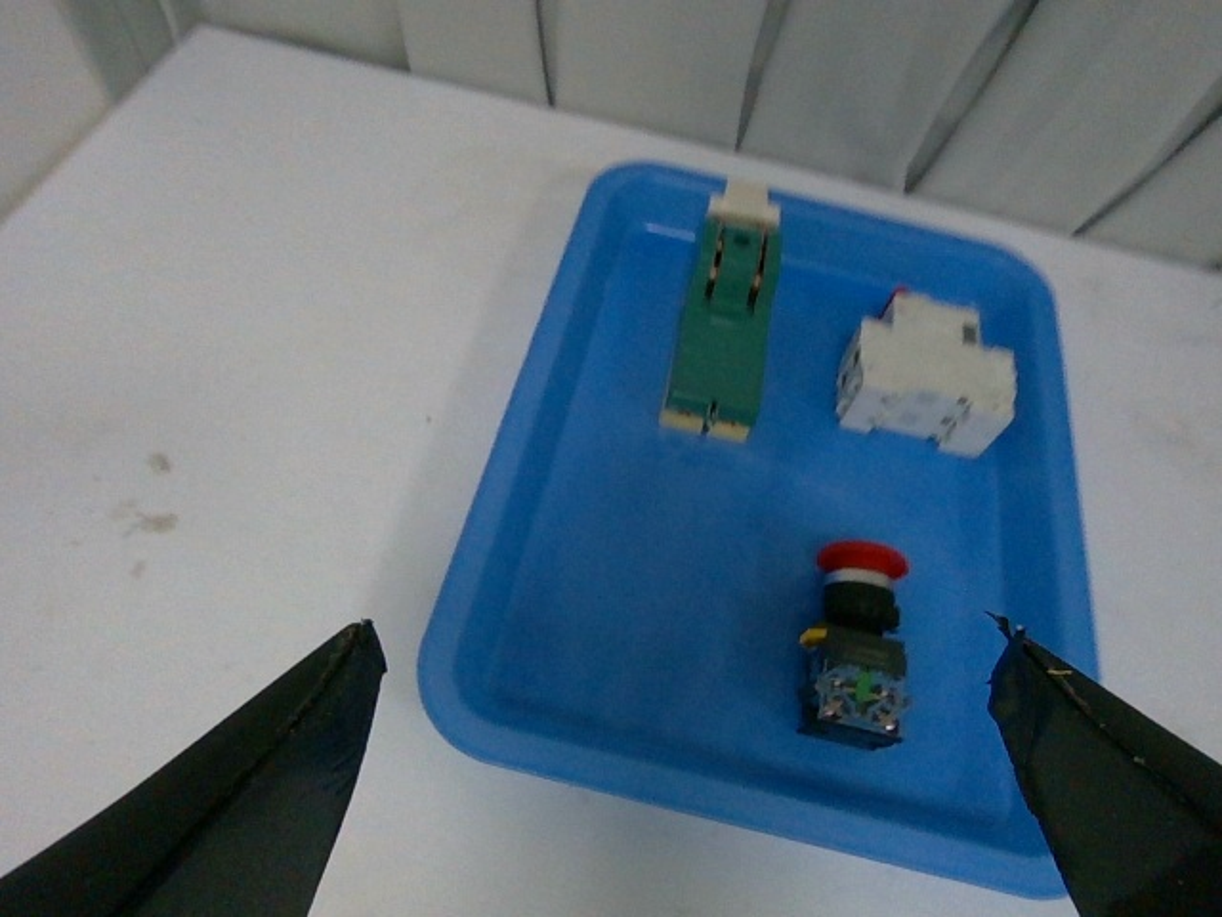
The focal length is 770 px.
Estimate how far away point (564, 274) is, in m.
0.378
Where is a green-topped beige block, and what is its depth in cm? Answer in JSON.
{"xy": [728, 314], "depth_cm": 37.2}
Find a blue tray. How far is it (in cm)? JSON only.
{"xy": [573, 631], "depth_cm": 31.7}
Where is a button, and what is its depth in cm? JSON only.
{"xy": [858, 640], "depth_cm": 29.0}
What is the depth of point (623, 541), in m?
0.340
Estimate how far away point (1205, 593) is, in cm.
35.7
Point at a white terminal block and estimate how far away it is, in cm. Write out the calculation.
Pixel: (927, 373)
Opposite edges: (846, 353), (1017, 393)
Size in the image = √((1017 - 846)² + (393 - 353)²) = 176 px
True size ≈ 8.0 cm
Distance = focal length · true size / size in the image = 770 · 8.0 / 176 = 35.0 cm
